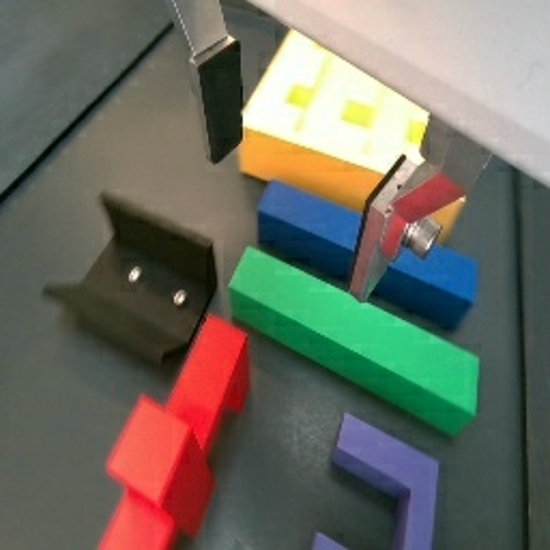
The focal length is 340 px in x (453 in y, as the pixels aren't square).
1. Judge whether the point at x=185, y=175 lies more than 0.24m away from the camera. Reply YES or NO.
YES
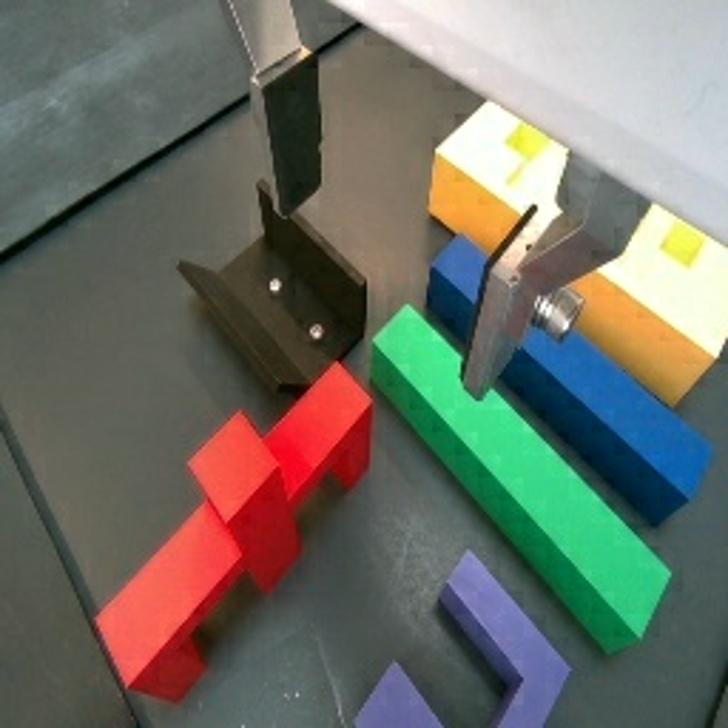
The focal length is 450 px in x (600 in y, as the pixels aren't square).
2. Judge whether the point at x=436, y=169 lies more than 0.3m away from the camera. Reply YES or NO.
YES
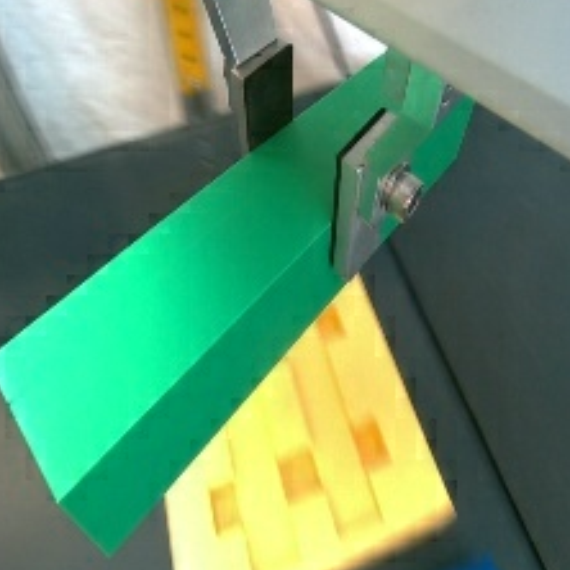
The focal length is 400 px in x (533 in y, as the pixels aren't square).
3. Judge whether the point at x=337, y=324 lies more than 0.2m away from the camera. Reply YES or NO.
YES
